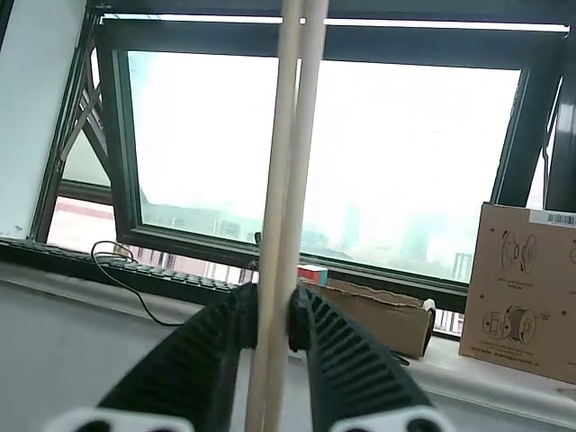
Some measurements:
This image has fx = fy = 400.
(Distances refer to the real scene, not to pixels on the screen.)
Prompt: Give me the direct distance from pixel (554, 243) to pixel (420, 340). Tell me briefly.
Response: roughly 191 millimeters

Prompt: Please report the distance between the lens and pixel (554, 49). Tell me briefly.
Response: Roughly 670 millimeters from the viewpoint.

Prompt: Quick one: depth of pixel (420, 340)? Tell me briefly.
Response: Close to 421 millimeters.

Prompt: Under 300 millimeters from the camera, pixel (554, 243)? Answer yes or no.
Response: No.

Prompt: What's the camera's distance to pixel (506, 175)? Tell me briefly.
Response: Looks like 709 millimeters.

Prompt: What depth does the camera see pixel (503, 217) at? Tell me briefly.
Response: 479 millimeters, roughly.

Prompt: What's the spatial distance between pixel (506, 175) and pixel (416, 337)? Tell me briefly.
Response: About 422 millimeters.

